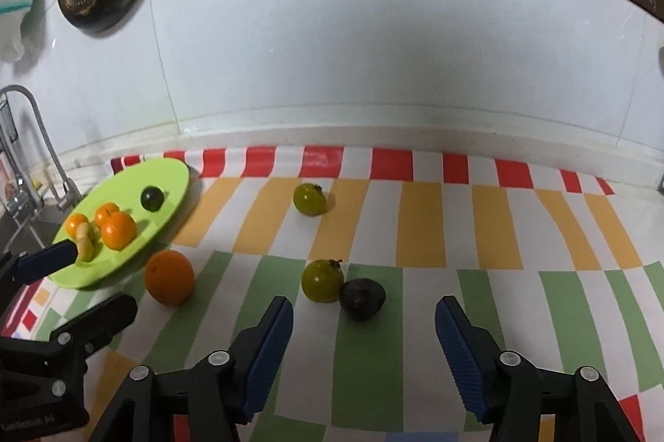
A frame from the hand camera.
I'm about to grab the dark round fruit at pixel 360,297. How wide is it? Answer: Around 2.6cm.
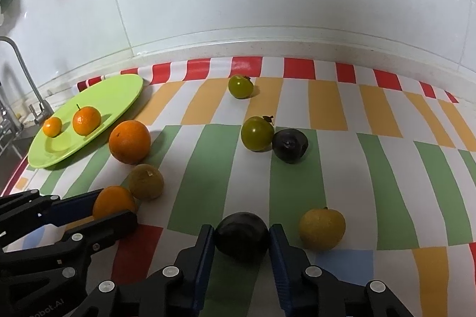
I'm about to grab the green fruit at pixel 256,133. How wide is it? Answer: Around 2.6cm.
